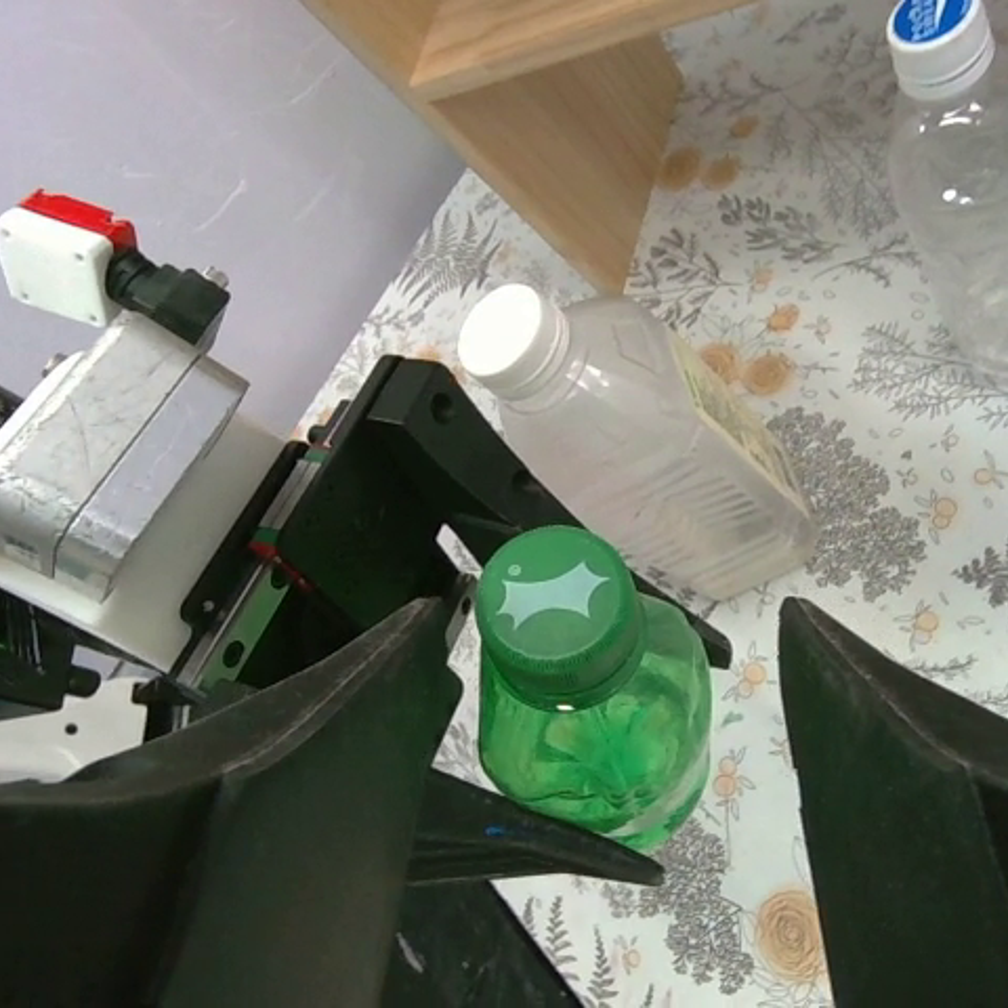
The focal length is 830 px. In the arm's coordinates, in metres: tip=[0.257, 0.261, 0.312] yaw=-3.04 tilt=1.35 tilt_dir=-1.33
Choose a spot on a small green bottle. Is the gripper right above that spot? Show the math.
Small green bottle: at (597, 677)
Spot straight below the gripper: (610, 619)
Error right in the image ≈ -0.006 m
Error up in the image ≈ -0.009 m
Image right, in the arm's axes = (cos(yaw), sin(yaw)) = (cos(-3.04), sin(-3.04)) = (-0.995, -0.101)
Image up, in the arm's axes = (-sin(yaw), cos(yaw)) = (0.101, -0.995)
Move = error right × image right + error up × image up = -0.006 × (-0.995, -0.101) + (-0.009) × (0.101, -0.995) = (0.005, 0.010) m
Target = tip + move = (0.257, 0.261) + (0.005, 0.010) = (0.262, 0.271) m
Length of the move = √(0.005² + 0.010²) = 0.011 m
Lined up (within 0.02 m)? 0.011 < 0.02, so yes
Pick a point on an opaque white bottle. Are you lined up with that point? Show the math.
Opaque white bottle: at (628, 429)
Spot straight below the gripper: (610, 619)
Error right in the image ≈ -0.066 m, after correcting for the viewing angle (in raw pixels, the point is right of the landing spot)
Error up in the image ≈ 0.119 m
Image right, in the arm's axes = (cos(yaw), sin(yaw)) = (cos(-3.04), sin(-3.04)) = (-0.995, -0.101)
Image up, in the arm's axes = (-sin(yaw), cos(yaw)) = (0.101, -0.995)
Move = error right × image right + error up × image up = -0.066 × (-0.995, -0.101) + 0.119 × (0.101, -0.995) = (0.078, -0.112) m
Target = tip + move = (0.257, 0.261) + (0.078, -0.112) = (0.335, 0.149) m
Length of the move = √(0.078² + (-0.112)²) = 0.136 m
Lined up (within 0.02 m)? 0.136 ≥ 0.02, so no
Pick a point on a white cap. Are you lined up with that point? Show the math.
White cap: at (941, 43)
Spot straight below the gripper: (610, 619)
Error right in the image ≈ 0.073 m
Error up in the image ≈ 0.202 m
Image right, in the arm's axes = (cos(yaw), sin(yaw)) = (cos(-3.04), sin(-3.04)) = (-0.995, -0.101)
Image up, in the arm's axes = (-sin(yaw), cos(yaw)) = (0.101, -0.995)
Move = error right × image right + error up × image up = 0.073 × (-0.995, -0.101) + 0.202 × (0.101, -0.995) = (-0.052, -0.208) m
Target = tip + move = (0.257, 0.261) + (-0.052, -0.208) = (0.205, 0.053) m
Length of the move = √((-0.052)² + (-0.208)²) = 0.214 m
Lined up (within 0.02 m)? 0.214 ≥ 0.02, so no
